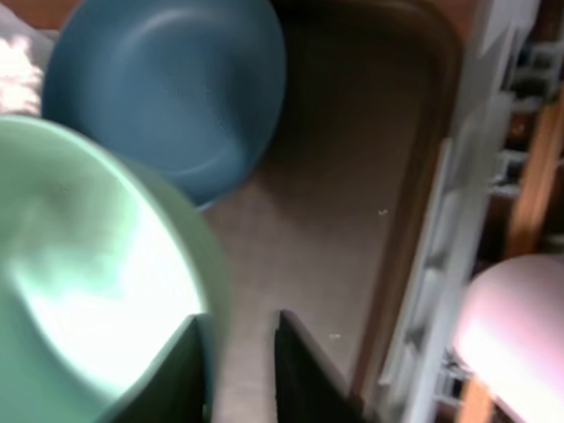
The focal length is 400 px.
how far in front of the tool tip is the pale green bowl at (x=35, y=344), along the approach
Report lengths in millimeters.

42 millimeters along the approach axis.

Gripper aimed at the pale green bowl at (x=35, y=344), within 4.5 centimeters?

no

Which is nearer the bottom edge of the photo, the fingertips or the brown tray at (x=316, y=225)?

The fingertips are closer to the bottom edge than the brown tray at (x=316, y=225).

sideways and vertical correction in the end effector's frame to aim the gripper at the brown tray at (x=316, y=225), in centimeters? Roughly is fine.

To line the gripper up with the brown tray at (x=316, y=225) in its own frame, it should move 6 centimeters to the right and 6 centimeters down.

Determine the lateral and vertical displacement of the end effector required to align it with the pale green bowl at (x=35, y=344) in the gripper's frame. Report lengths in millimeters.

Shift 75 millimeters to the left and 41 millimeters down.

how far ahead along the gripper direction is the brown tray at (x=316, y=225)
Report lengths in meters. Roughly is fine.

0.18 meters or so.

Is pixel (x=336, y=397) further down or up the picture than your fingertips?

Pixel (x=336, y=397) is further down in the picture.

